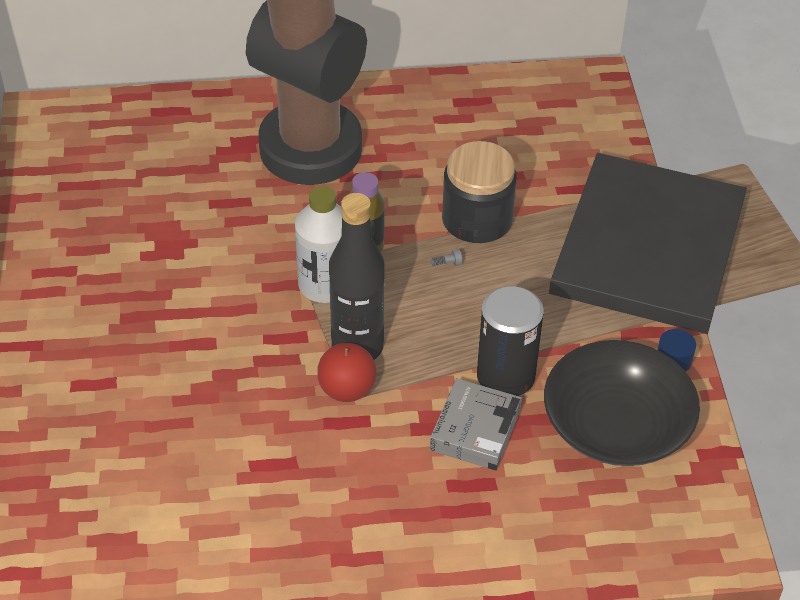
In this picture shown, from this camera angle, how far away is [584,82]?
2.130 m

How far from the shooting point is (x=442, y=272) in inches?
74.82

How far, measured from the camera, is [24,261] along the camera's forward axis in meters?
1.907

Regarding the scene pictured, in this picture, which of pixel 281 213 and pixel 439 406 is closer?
pixel 439 406

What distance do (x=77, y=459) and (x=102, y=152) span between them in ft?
1.563

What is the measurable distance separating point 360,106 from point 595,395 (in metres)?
0.549

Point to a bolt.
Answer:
[449, 259]

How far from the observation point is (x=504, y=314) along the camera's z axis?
5.573ft

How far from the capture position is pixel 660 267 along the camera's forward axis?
1875mm

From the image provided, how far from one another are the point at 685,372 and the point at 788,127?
142.2 centimetres

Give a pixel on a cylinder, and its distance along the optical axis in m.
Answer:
[678,347], 1.795 m

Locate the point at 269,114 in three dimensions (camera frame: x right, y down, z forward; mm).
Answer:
(-166, -236, 2030)

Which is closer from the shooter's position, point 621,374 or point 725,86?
point 621,374

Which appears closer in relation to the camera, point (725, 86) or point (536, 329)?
point (536, 329)

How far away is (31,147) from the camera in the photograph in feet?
6.678

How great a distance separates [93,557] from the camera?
164.1cm

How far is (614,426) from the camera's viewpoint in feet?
5.753

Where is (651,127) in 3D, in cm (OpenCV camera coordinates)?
(48.0, -32.9, 304.4)

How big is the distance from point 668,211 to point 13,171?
2.681 ft
